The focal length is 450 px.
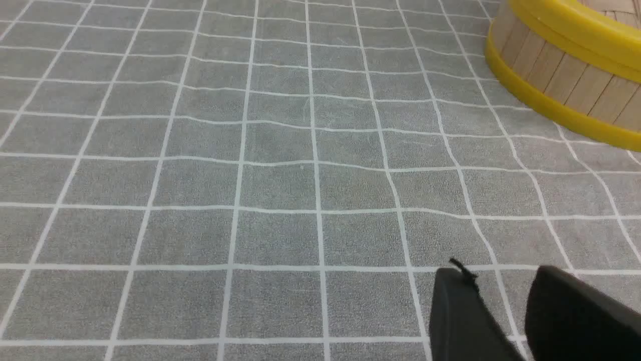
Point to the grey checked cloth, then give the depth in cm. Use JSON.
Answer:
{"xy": [280, 185], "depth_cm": 27.8}

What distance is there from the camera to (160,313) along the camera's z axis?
214 millimetres

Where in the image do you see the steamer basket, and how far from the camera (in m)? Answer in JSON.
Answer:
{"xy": [566, 80], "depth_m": 0.342}

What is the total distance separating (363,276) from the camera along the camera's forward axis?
241 mm

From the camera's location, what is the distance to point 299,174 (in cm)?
28.6

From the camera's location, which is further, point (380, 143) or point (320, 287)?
point (380, 143)

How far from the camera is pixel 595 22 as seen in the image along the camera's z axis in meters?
0.309

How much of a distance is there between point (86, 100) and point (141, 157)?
0.071m

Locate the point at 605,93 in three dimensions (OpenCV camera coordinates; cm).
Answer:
(20.5, -6.8, 32.9)

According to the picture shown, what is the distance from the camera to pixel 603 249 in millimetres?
274

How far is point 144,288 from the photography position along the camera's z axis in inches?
8.72

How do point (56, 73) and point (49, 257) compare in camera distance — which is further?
point (56, 73)

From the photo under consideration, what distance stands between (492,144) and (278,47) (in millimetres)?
192

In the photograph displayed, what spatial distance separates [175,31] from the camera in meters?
0.385

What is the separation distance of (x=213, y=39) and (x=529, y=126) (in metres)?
0.266

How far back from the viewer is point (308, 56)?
38.3 centimetres

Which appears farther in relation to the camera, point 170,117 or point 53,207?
point 170,117

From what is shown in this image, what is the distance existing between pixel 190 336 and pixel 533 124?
0.293 m

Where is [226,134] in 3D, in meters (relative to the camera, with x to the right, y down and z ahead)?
(-0.065, -0.035, 0.304)
